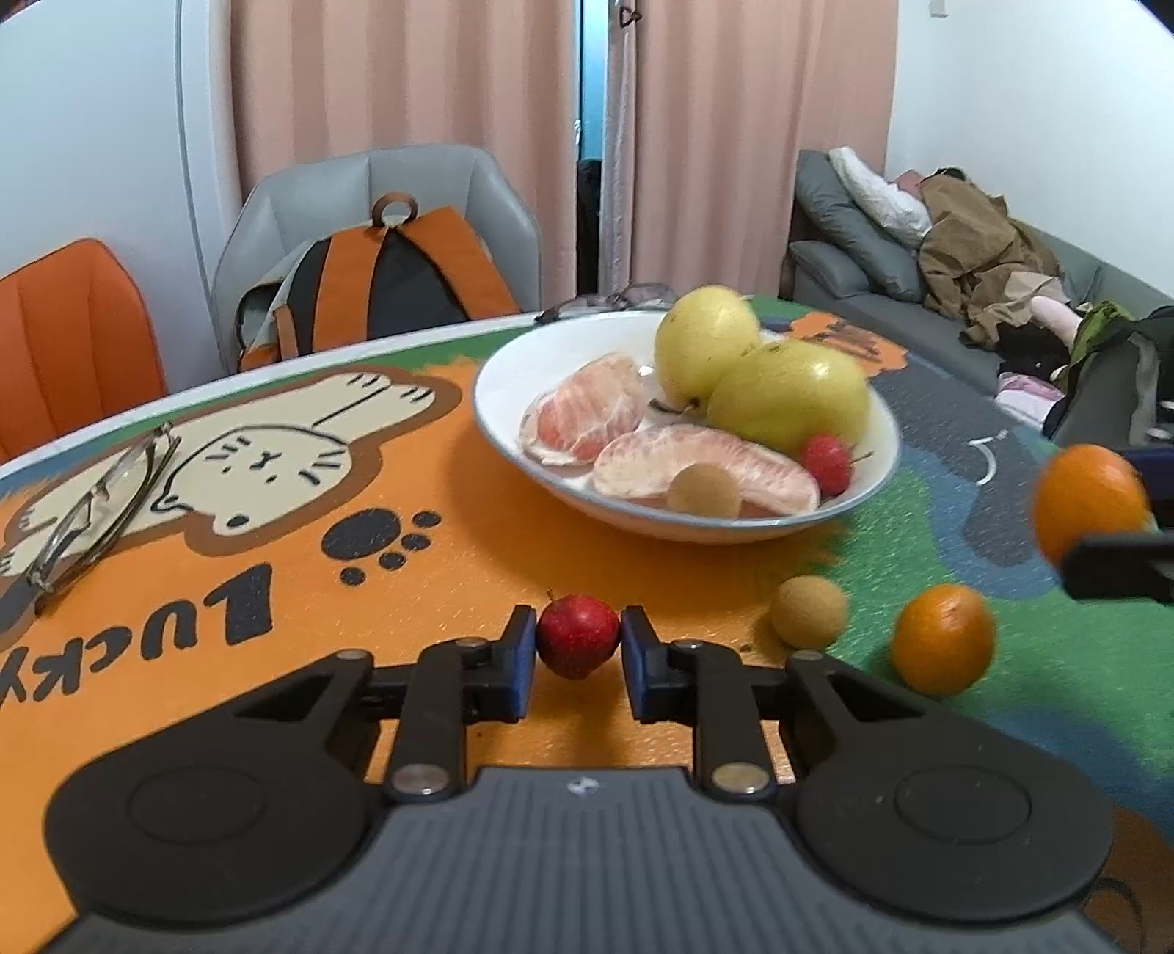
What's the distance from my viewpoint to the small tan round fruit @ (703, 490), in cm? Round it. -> It's about 19 cm away.
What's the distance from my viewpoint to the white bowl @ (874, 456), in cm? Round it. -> It's about 22 cm away.
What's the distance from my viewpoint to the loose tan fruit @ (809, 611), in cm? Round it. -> It's about 17 cm away.
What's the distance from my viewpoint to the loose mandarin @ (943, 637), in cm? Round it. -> It's about 14 cm away.
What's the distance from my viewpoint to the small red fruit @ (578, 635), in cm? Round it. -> It's about 14 cm away.
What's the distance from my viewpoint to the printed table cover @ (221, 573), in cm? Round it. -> It's about 20 cm away.
